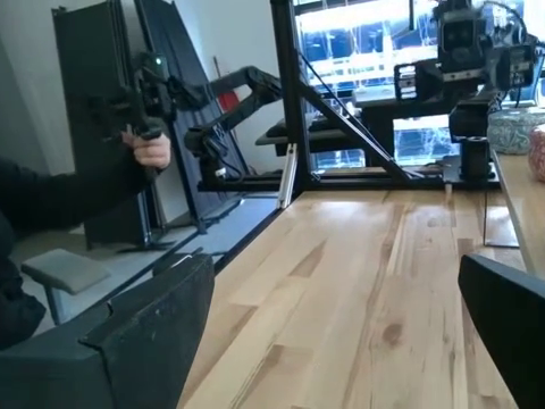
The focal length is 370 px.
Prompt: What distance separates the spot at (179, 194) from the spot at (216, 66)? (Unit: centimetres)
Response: 130.8

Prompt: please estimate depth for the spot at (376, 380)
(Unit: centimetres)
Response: 30.2

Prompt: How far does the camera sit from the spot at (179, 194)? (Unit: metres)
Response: 3.328

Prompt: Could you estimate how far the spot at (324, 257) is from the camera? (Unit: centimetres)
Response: 52.0

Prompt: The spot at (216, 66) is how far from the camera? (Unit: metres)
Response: 3.630

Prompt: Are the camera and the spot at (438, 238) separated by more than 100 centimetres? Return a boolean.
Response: False

